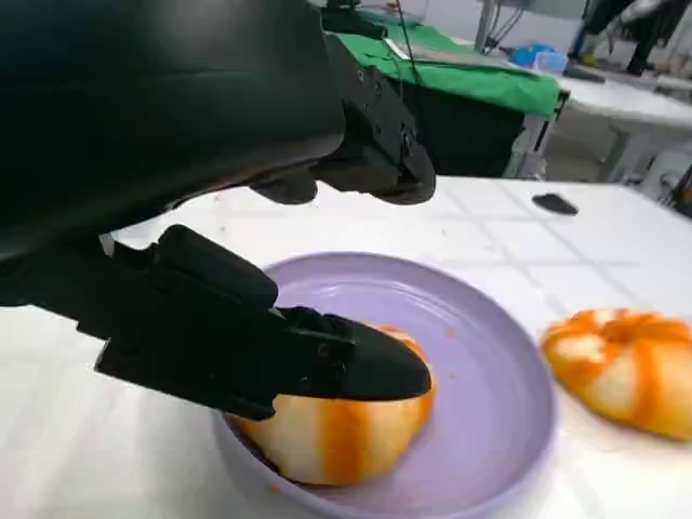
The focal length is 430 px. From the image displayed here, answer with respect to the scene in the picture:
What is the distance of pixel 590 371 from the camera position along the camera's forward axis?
0.258 m

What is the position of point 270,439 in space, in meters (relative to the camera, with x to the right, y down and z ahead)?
(-0.035, 0.078, 0.185)

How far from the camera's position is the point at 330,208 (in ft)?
1.511

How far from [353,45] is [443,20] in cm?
128.5

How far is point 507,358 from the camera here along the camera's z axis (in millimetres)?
277

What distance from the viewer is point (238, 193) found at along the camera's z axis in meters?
0.460

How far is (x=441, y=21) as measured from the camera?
1.889 metres

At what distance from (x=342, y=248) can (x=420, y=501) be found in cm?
23.8

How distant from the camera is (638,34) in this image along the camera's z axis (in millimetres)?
2017

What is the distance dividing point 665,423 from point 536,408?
0.076m

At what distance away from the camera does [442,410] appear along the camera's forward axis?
24.4 centimetres

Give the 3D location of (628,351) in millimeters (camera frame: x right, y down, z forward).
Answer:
(166, 55, 253)

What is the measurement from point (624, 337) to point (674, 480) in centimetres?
8.3

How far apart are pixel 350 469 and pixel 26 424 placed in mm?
160

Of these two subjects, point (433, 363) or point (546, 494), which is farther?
point (433, 363)

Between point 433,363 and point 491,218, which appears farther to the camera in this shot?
point 491,218

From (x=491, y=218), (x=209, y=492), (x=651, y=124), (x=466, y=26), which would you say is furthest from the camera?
(x=466, y=26)

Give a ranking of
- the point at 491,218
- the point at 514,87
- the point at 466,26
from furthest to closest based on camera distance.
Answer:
the point at 466,26 > the point at 514,87 > the point at 491,218

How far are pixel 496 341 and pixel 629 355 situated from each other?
77mm

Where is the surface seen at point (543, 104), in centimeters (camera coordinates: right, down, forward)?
(38.5, -31.7, 85.1)

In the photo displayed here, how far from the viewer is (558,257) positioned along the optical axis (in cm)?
44.5

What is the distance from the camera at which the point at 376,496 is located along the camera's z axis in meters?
0.195
